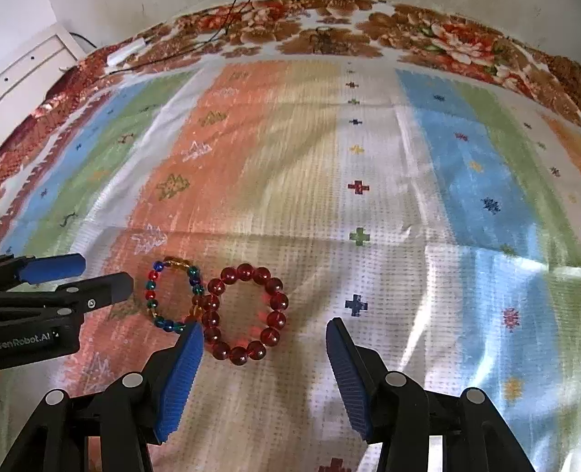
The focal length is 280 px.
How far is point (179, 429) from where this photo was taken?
0.478 ft

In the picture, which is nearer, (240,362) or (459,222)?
(240,362)

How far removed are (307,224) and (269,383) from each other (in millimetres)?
128

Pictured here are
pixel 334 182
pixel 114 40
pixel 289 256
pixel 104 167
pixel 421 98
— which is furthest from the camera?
pixel 114 40

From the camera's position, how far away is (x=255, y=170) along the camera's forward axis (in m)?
0.282

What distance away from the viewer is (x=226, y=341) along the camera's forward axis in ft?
0.602

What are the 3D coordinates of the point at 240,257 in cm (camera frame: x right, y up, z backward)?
(-4.0, -1.7, -22.3)

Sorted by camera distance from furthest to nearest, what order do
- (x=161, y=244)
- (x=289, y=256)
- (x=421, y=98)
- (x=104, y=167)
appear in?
(x=421, y=98) → (x=104, y=167) → (x=161, y=244) → (x=289, y=256)

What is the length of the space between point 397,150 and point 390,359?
217 mm

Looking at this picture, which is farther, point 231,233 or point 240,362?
point 231,233

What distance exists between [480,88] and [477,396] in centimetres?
58.2

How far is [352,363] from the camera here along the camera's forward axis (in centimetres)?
8.6

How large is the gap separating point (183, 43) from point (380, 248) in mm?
768

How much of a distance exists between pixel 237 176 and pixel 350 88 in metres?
0.240

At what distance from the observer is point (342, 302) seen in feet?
0.632

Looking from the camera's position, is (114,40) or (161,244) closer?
(161,244)

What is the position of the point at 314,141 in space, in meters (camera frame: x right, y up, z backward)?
(0.028, 0.105, -0.300)

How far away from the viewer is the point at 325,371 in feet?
0.545

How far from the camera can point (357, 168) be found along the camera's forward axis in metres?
0.271

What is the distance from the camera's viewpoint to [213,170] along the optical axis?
11.41 inches

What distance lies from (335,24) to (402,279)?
67.6 centimetres

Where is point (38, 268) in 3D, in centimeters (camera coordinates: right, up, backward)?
(-18.0, -1.9, -14.1)

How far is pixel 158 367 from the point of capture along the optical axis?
0.078m
